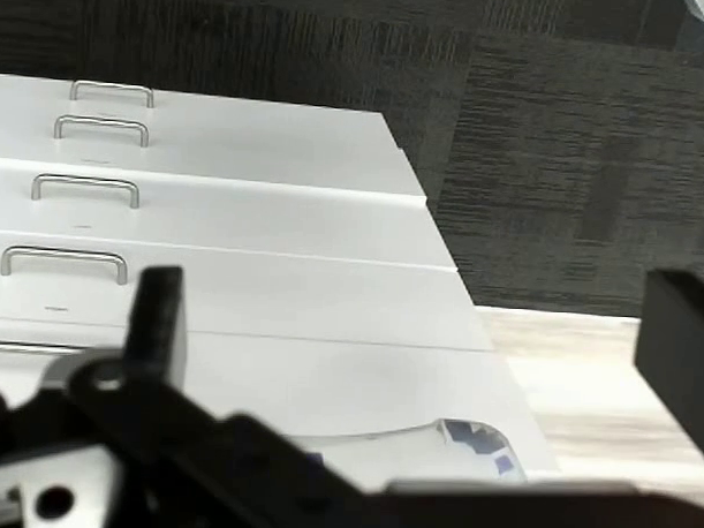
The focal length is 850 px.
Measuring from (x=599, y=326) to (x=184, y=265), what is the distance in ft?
3.622

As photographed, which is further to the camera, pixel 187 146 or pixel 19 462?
pixel 187 146

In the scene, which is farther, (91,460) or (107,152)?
(107,152)

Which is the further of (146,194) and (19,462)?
(146,194)

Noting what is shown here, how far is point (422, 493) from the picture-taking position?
101 millimetres

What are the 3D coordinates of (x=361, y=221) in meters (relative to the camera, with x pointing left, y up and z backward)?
(-0.009, 0.047, -0.942)

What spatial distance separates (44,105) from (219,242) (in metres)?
0.397

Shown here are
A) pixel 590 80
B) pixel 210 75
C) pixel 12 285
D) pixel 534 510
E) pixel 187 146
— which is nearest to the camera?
pixel 534 510

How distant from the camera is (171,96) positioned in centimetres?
117.2

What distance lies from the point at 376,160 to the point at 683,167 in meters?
0.693

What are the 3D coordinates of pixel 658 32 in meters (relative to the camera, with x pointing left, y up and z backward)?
(-0.483, 0.370, -1.389)

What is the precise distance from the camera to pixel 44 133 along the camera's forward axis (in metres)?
0.991

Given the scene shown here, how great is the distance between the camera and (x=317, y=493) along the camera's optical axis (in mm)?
88

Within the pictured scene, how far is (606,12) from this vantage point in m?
1.356

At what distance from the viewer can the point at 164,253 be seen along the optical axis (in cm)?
81.0

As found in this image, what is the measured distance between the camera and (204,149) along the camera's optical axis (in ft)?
3.404

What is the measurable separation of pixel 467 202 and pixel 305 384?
88.3 centimetres

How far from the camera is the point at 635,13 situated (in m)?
1.366

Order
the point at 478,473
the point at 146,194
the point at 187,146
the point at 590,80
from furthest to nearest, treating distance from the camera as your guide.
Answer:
the point at 590,80
the point at 187,146
the point at 146,194
the point at 478,473

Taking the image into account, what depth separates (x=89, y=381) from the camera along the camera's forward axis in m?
0.111

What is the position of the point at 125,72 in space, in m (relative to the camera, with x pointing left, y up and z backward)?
(0.356, 0.302, -1.283)

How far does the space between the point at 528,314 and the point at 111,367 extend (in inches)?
62.30

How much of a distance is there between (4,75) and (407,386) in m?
0.784
